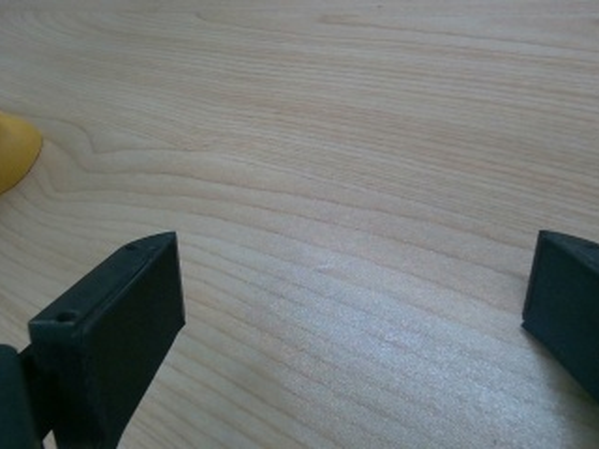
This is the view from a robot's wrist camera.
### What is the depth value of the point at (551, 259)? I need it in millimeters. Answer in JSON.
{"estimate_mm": 78}

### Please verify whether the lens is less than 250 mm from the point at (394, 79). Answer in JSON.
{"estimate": true}

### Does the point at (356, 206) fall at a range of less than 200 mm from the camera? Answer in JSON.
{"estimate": true}

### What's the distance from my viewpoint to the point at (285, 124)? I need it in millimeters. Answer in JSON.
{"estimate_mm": 167}

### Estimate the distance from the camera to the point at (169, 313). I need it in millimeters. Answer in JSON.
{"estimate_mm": 86}

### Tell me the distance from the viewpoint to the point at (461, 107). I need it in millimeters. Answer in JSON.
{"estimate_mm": 141}

